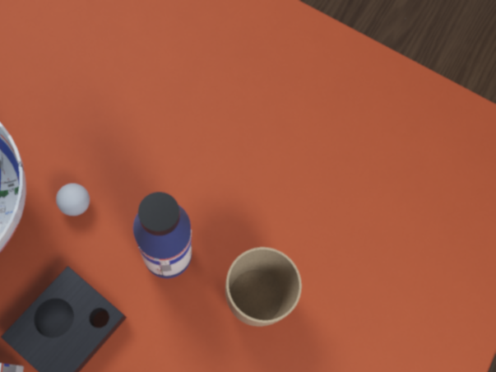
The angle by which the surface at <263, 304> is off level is 0 deg.
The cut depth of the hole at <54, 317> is 14 millimeters.
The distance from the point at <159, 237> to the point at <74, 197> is 139 millimeters.
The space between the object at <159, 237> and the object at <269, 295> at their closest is 39 millimeters.
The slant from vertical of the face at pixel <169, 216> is 90 deg.
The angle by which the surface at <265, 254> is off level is 89 deg.
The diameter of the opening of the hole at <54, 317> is 34 millimeters.
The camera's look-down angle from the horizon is 69 deg.
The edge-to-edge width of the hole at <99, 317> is 18 millimeters.
